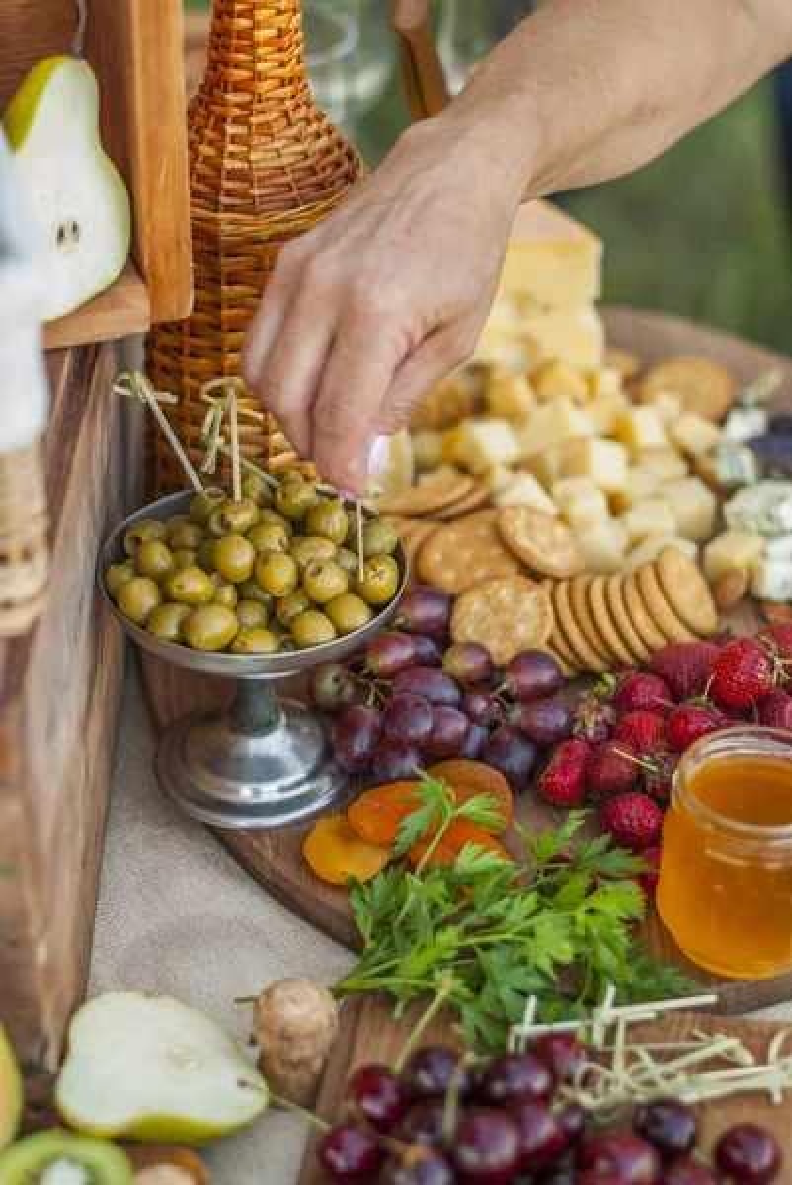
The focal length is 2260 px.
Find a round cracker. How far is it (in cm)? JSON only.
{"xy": [502, 617], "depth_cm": 112.5}
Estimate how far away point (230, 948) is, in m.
0.969
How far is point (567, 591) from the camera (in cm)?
115.7
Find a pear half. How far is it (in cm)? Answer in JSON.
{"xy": [155, 1073], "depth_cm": 86.1}
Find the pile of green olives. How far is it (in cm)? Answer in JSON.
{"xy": [255, 569], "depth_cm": 98.1}
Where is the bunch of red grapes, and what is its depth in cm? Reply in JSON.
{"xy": [441, 700], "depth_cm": 105.2}
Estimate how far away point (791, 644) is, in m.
1.080
